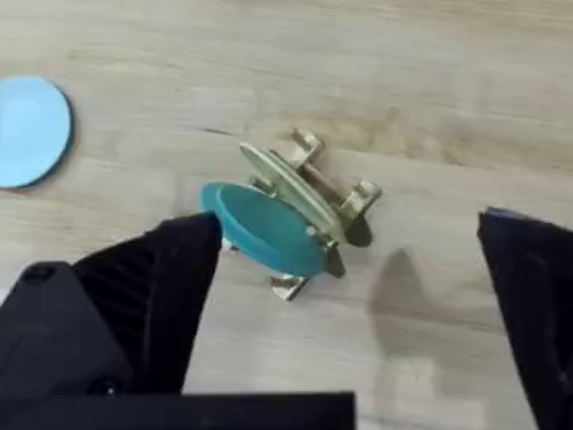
Out of the surface at [388, 318] and the surface at [35, 83], the one further from the camera is the surface at [35, 83].
distance from the darker blue-green plate at [257, 223] to the surface at [173, 181] is roughly 6.0 inches
The camera depth at the surface at [327, 368] is 19.4 inches.
The vector from the surface at [64, 59] to the surface at [193, 159] has a length of 7.2 inches.
The darker blue-green plate at [257, 223] has a depth from the camera of 17.0 inches.
